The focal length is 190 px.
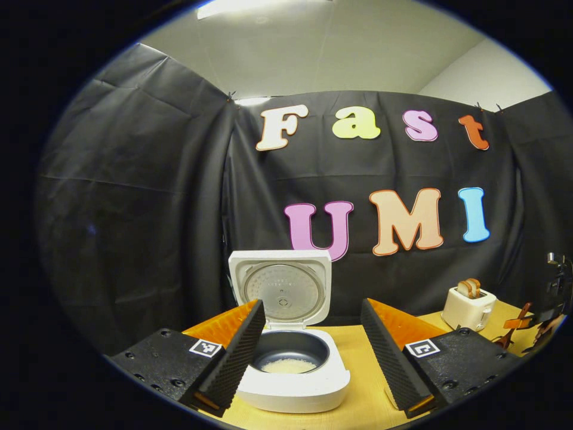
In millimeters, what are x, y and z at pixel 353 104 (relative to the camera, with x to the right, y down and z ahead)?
(307, -632, 759)

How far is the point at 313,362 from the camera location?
1.137 feet

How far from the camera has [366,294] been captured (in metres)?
0.679

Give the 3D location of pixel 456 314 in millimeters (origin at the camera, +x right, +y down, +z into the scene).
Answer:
(533, 375, 347)

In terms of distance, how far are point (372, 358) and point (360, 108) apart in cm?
113.2

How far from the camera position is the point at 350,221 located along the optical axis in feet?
2.337

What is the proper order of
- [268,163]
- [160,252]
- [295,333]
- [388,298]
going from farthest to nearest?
[268,163] → [388,298] → [160,252] → [295,333]

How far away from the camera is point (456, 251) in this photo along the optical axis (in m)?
0.572

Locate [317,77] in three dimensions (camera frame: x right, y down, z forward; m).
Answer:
(0.147, -0.966, 0.884)

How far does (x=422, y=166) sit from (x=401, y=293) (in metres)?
0.629

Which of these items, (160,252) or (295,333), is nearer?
(295,333)

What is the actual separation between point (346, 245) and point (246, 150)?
70.9 cm

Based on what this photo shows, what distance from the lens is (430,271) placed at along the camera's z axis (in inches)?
23.86

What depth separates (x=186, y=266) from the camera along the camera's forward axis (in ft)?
2.047

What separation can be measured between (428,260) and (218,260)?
89.3cm

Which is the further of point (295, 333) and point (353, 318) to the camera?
point (353, 318)

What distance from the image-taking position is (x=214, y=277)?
727 mm

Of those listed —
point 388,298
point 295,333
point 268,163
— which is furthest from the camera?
point 268,163

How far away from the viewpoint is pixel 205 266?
70.5cm

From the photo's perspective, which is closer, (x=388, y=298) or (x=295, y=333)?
(x=295, y=333)

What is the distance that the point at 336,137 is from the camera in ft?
2.537

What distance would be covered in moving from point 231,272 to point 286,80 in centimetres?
117.1

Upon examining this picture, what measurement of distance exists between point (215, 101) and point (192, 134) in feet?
1.021
